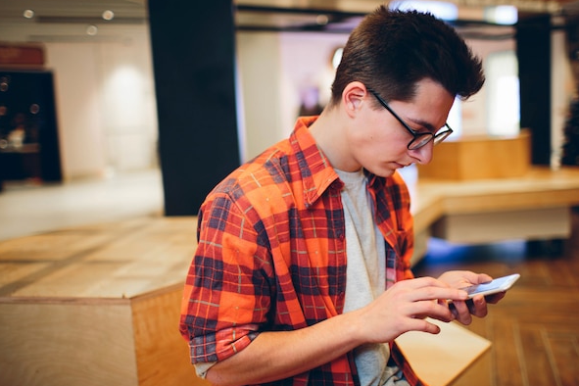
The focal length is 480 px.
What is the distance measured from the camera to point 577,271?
374 cm

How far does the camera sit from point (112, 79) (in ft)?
31.6

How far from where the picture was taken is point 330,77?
31.6 ft

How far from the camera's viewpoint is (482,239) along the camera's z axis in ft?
13.3

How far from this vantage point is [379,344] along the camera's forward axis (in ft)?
3.41

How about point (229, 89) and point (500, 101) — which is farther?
point (500, 101)

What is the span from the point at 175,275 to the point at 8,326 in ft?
1.62

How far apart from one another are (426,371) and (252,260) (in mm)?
955

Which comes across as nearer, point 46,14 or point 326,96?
point 46,14

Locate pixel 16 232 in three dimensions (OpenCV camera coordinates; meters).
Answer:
(-1.90, 0.28, 3.36)

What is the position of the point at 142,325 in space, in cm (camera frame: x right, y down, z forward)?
(-42, 38, 138)

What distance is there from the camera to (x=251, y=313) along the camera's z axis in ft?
2.79

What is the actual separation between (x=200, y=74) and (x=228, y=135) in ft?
1.11

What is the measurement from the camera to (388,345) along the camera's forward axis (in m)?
1.12

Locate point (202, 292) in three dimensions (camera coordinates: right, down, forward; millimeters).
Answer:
(-151, 172, 835)

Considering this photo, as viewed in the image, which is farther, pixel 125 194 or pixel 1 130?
pixel 1 130

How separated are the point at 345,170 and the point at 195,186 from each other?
1.63 m

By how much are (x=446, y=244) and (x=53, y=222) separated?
359 cm

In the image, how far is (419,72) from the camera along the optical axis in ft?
2.91

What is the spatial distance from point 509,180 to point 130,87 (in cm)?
803

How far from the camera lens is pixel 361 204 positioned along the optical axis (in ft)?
3.61

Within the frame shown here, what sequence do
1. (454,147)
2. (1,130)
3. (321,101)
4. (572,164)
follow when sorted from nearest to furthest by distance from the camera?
(572,164), (454,147), (1,130), (321,101)

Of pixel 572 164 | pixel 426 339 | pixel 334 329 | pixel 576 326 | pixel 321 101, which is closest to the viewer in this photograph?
pixel 334 329
